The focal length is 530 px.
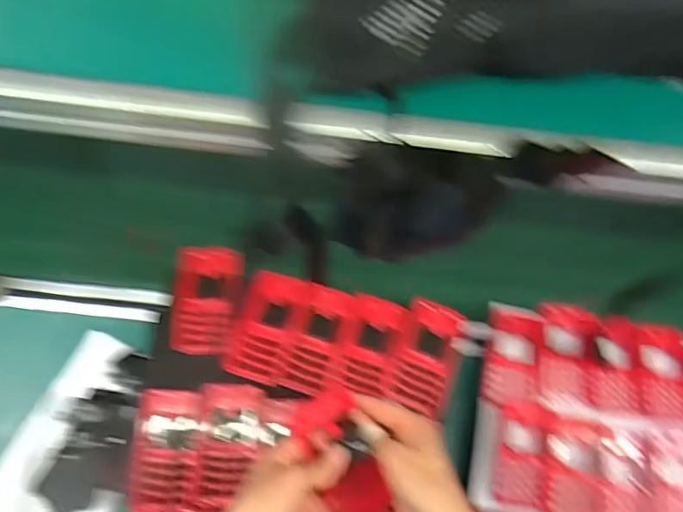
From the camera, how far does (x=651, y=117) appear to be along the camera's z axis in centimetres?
32.6

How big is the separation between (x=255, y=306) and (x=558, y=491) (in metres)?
0.432

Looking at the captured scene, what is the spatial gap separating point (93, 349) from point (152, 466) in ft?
0.720

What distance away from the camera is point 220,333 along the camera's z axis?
608 mm

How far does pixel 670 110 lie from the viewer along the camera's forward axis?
325mm

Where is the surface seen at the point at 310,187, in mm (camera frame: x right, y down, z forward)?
(-21, -47, 357)

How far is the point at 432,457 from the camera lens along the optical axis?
1.416ft

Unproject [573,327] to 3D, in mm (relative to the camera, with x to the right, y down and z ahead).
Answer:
(306, 94, 690)

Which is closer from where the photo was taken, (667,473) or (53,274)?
(667,473)

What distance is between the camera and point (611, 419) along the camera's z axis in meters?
0.668

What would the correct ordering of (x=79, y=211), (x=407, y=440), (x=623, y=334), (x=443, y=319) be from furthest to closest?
(x=79, y=211)
(x=623, y=334)
(x=443, y=319)
(x=407, y=440)

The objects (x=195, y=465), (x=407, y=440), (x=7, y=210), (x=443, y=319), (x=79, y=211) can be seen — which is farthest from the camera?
(x=79, y=211)

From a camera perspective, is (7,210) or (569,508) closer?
(569,508)

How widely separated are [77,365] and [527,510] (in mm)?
598

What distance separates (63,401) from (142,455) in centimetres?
17.7

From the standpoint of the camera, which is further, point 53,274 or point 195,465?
point 53,274

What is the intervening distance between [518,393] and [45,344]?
69.2cm

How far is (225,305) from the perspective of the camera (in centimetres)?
62.1

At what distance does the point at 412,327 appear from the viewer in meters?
0.625

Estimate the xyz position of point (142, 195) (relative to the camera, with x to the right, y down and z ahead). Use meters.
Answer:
(-0.379, -0.116, 1.007)

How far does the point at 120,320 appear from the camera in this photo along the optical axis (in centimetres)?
88.0

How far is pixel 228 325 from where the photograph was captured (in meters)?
0.612

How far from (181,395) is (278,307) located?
0.146 metres
